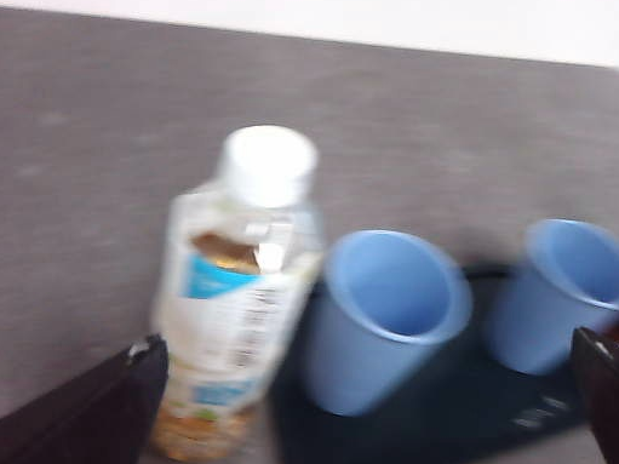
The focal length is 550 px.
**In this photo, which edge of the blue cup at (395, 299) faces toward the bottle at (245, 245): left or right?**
left

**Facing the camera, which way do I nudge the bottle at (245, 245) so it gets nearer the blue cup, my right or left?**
left

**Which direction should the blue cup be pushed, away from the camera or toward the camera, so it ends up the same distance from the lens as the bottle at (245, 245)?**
toward the camera

